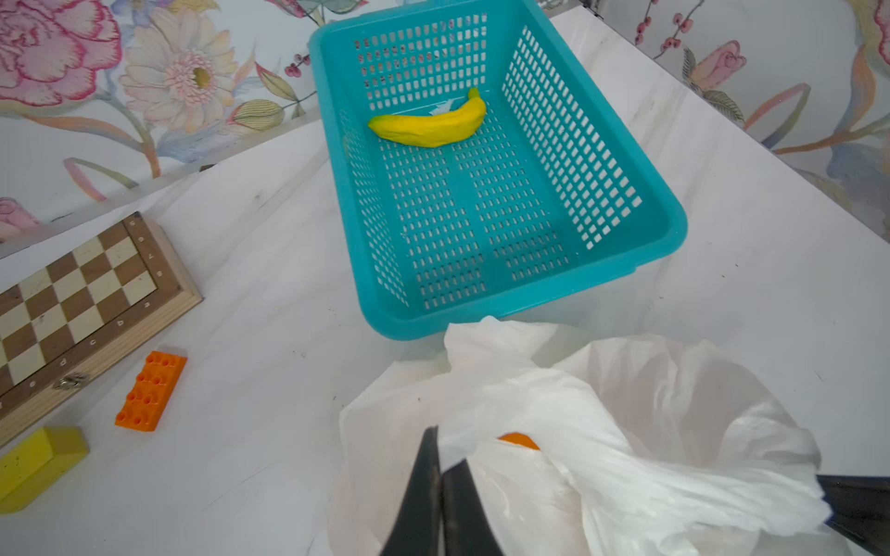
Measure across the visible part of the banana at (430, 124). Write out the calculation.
Actual size ~ 13.7 cm
Edges: (384, 138), (486, 108)
Size in pixels = sqrt((486 - 384)**2 + (138 - 108)**2) = 106 px
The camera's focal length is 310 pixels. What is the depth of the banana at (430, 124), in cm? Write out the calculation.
Depth = focal length * actual size / size in pixels = 310 * 13.7 / 106 = 40.1 cm
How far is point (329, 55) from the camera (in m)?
0.351
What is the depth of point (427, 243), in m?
0.359
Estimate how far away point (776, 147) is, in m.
0.457
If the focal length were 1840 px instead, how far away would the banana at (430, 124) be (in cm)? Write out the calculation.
Depth = focal length * actual size / size in pixels = 1840 * 13.7 / 106 = 237.8 cm
